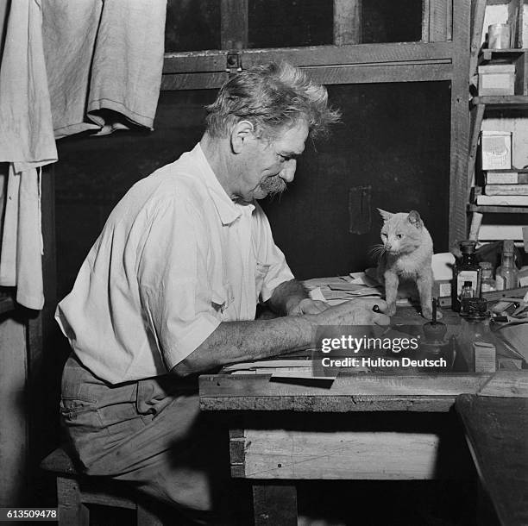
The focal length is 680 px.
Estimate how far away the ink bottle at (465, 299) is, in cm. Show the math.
Endpoints: (470, 281), (463, 314)
Physical size ≈ 12.2 cm
Size in the image = √((470 − 463)² + (314 − 281)²) = 34 px
Distance from the camera = focal length × physical size ÷ size in the image = 680 × 12.2 ÷ 34 = 244.0 cm
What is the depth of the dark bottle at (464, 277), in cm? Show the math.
Endpoints: (460, 241), (459, 311)
Physical size ≈ 25.1 cm
Size in the image = √((460 − 459)² + (311 − 241)²) = 70 px
Distance from the camera = focal length × physical size ÷ size in the image = 680 × 25.1 ÷ 70 = 243.8 cm
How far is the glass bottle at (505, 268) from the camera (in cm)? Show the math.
Endpoints: (507, 240), (507, 289)
Physical size ≈ 20.0 cm
Size in the image = 289 − 240 = 49 px
Distance from the camera = focal length × physical size ÷ size in the image = 680 × 20.0 ÷ 49 = 277.6 cm
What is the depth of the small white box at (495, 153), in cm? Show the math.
Endpoints: (494, 130), (494, 170)
Physical size ≈ 18.6 cm
Size in the image = 170 − 130 = 40 px
Distance from the camera = focal length × physical size ÷ size in the image = 680 × 18.6 ÷ 40 = 316.2 cm
